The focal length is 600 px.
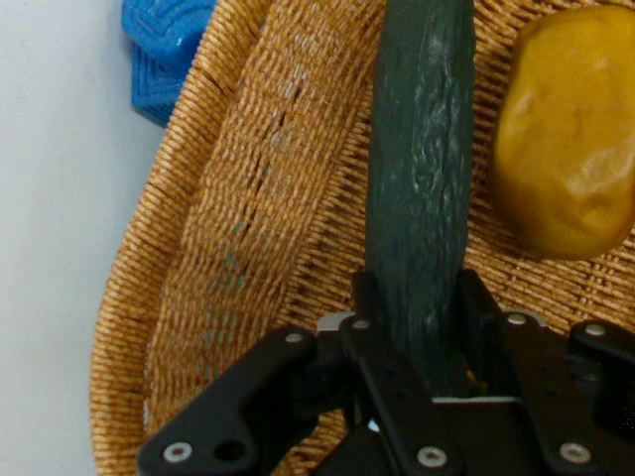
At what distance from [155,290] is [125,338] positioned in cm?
2.2

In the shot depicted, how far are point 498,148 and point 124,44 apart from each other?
34.1 centimetres

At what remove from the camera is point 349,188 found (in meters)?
0.280

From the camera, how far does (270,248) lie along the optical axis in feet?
0.905

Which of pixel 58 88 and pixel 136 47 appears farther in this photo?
pixel 136 47

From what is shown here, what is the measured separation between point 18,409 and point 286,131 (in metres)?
0.249

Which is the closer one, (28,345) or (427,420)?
(427,420)

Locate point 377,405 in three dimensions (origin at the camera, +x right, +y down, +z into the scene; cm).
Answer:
(1.1, 3.1, 11.0)

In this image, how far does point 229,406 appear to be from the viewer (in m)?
0.117

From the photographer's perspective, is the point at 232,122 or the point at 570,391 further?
the point at 232,122

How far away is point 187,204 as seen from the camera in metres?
0.242

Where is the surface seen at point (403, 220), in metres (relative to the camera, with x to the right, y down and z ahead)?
(0.025, -0.005, 0.178)

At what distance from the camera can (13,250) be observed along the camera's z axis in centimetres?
36.6

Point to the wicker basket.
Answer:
(238,207)

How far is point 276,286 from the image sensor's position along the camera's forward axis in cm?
27.8

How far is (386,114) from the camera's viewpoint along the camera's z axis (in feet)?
0.599

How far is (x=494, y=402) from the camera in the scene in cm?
12.0

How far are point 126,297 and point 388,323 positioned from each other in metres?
0.108

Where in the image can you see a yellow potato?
[571, 140]
